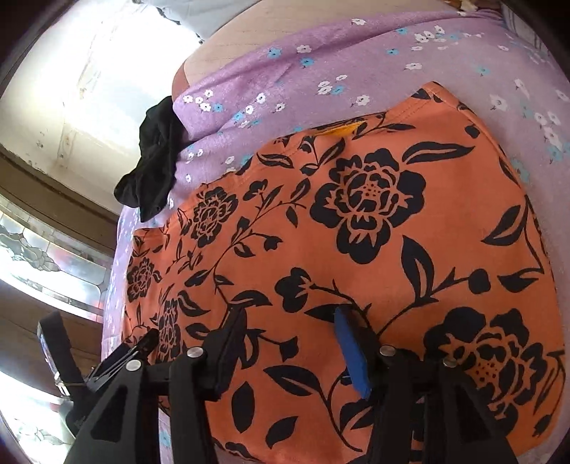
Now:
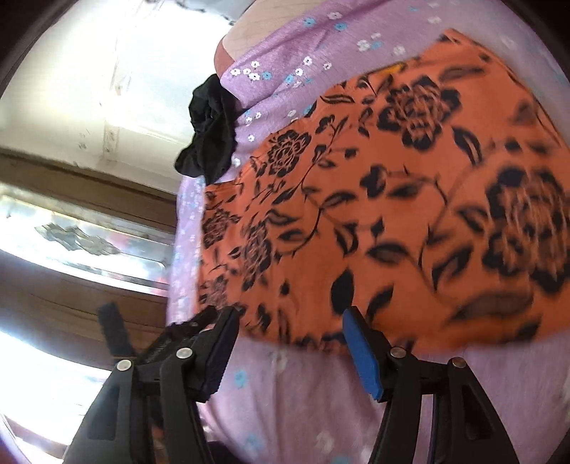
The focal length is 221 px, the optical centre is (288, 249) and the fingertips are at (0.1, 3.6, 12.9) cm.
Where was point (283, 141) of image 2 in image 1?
[210, 198]
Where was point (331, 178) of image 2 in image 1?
[245, 272]
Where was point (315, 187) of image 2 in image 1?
[227, 277]
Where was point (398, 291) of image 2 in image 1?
[302, 426]
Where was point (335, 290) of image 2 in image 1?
[237, 404]
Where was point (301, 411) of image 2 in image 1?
out of view
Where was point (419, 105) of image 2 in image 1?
[368, 190]
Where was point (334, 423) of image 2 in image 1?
out of view
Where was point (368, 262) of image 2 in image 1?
[273, 383]
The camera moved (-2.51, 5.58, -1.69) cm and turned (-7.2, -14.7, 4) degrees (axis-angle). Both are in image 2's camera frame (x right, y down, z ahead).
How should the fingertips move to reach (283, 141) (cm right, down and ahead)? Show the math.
Same point in image 1: (210, 198)
Lens distortion: too large to triangulate
Depth ~ 26.2 cm
Right of the camera ~ -0.7 cm
Down from the camera ~ -14.0 cm
Offset = (right, down, depth) - fingertips = (-0.7, -14.0, 26.2) - (0.1, 3.6, 12.9) = (-0.8, -17.6, 13.3) cm
If I closed now, would that point be between the fingertips? no
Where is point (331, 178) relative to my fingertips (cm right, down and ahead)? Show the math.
Same point in image 1: (245, 272)
Lens distortion: small
With the camera's turn undone = (245, 272) rotated by (7.2, 14.7, -4) degrees = (303, 245)
Shift in y = 245 - 178 = 67 px
Pixels from centre = 245 - 249 = -4 px
Depth = (focal length * move down - pixels from centre * move ahead) / shift = (221 * 5.58 - (-4) * (-1.69)) / 67 = (1233.18 - 6.76) / 67 = 1226.42 / 67 = 18.3 cm
Right of the camera ~ 3.8 cm
Down from the camera ~ -6.1 cm
Offset = (right, down, depth) - fingertips = (3.8, -6.1, 18.3) - (0.1, 3.6, 12.9) = (3.7, -9.7, 5.4) cm
If I closed now, would that point be between the fingertips? no
